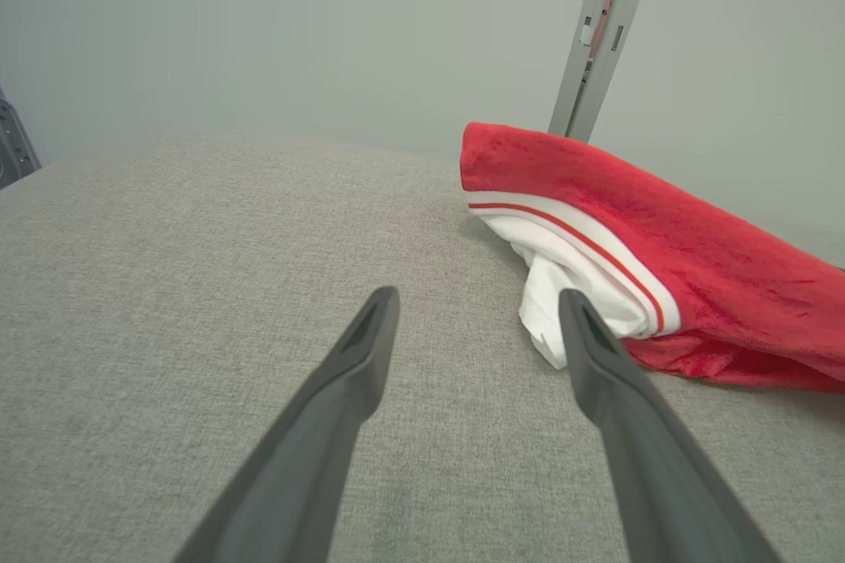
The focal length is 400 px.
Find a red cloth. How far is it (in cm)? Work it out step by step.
Pixel: (789, 325)
Endpoints: (693, 376), (760, 230)
Apparent size = √((760 − 693)² + (376 − 230)²) = 161 px
Actual size ≈ 8.1 cm
Distance from the camera = focal length × actual size ÷ apparent size = 400 × 8.1 ÷ 161 = 20.1 cm
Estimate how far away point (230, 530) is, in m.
0.051
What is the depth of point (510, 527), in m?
0.151
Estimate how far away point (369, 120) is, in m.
0.680
